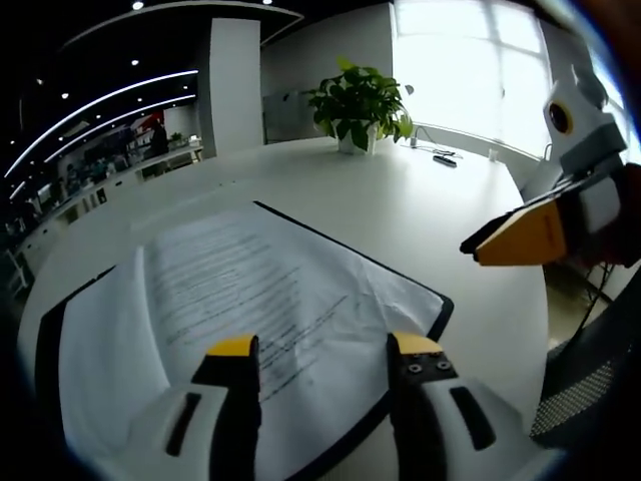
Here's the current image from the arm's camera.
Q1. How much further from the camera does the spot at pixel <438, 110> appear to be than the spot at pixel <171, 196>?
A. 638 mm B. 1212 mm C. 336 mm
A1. B

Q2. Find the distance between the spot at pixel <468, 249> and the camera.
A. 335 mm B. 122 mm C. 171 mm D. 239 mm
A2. B

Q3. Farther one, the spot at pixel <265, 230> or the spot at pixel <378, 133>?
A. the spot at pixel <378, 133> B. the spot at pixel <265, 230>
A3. A

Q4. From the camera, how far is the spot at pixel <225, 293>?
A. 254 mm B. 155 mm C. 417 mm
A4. B

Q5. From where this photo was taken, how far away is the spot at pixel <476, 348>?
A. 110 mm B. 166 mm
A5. A

